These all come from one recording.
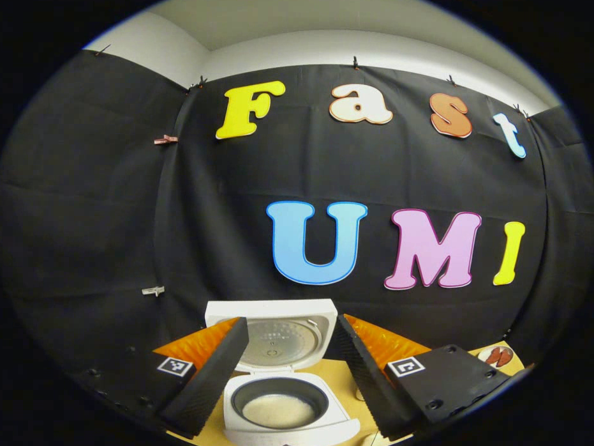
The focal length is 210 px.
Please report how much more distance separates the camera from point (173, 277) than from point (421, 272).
~14.7 centimetres
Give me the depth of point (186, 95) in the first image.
~77.3 centimetres
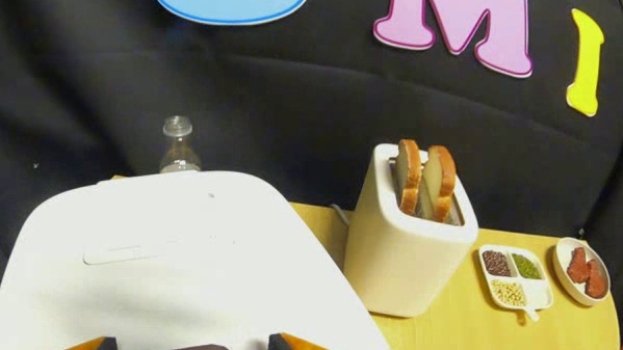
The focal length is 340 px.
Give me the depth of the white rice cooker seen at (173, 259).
~19.1 centimetres
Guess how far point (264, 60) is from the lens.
~53.3 centimetres
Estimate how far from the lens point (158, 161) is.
~59.2 centimetres
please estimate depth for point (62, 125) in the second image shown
~53.5 centimetres
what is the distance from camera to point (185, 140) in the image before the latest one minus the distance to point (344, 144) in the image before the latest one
~10.9 centimetres
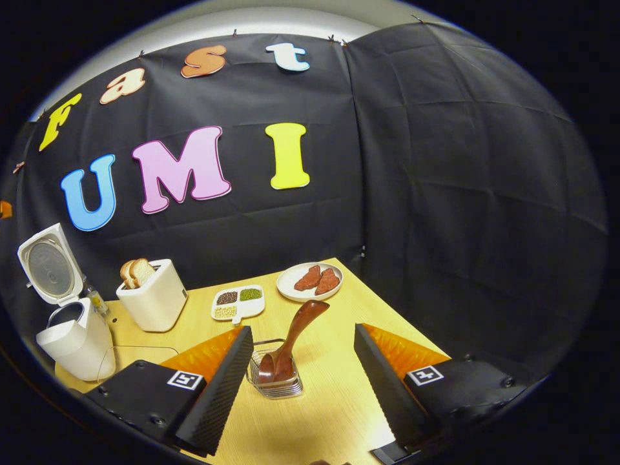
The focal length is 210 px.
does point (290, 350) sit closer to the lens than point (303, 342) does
Yes
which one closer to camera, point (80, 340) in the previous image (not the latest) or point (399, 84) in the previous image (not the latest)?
Point (80, 340) in the previous image (not the latest)
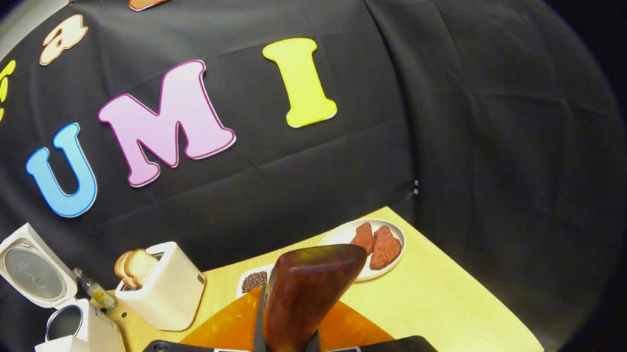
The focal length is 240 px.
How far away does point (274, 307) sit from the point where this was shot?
~6.7 centimetres
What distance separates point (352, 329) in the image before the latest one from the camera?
~40.9 centimetres
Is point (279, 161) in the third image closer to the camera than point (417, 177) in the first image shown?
No
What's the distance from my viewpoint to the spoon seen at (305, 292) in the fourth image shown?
~6.1 centimetres
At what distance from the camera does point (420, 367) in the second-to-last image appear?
~6.9 centimetres
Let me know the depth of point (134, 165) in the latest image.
~53.6 centimetres
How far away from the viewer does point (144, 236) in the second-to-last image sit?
~60.6 centimetres
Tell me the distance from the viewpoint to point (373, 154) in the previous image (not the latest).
~87.7 centimetres
